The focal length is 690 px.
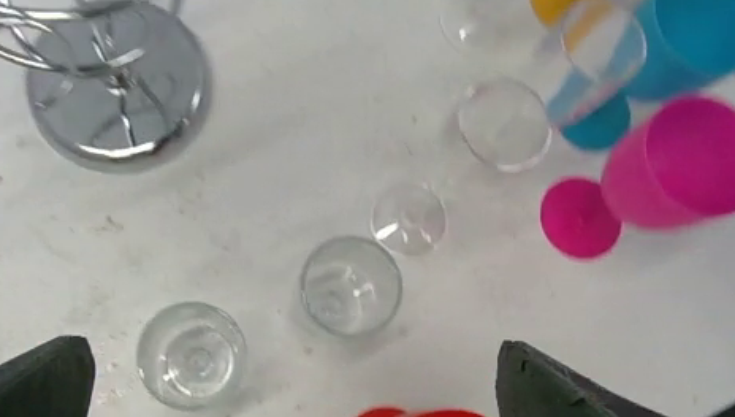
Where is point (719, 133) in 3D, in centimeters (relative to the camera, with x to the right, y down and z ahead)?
(23.3, -4.8, 47.7)

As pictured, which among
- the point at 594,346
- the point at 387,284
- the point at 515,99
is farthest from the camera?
the point at 594,346

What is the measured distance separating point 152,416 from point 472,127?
1.057 ft

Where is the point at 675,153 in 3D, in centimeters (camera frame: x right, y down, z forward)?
(20.5, -3.6, 47.9)

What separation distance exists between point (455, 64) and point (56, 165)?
1.160 feet

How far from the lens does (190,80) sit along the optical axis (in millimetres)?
567

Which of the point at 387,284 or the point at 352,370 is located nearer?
the point at 387,284

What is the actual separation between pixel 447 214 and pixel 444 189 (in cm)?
2.3

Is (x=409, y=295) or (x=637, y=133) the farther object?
(x=409, y=295)

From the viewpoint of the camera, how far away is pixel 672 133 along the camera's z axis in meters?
0.47

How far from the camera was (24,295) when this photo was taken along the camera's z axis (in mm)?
508

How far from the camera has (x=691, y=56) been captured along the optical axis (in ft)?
1.67

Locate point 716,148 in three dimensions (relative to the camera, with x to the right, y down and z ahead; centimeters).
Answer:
(23.1, -3.9, 47.8)

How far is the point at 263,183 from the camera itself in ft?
1.87

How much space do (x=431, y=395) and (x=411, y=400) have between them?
18mm

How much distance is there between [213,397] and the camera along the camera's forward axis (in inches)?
16.02

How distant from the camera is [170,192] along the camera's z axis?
0.55 metres

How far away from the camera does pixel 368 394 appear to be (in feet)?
1.77

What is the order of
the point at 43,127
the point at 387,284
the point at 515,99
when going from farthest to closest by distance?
the point at 43,127 → the point at 387,284 → the point at 515,99

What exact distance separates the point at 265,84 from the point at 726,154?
0.35m

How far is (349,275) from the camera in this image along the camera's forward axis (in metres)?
0.45

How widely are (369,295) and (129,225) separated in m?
0.21
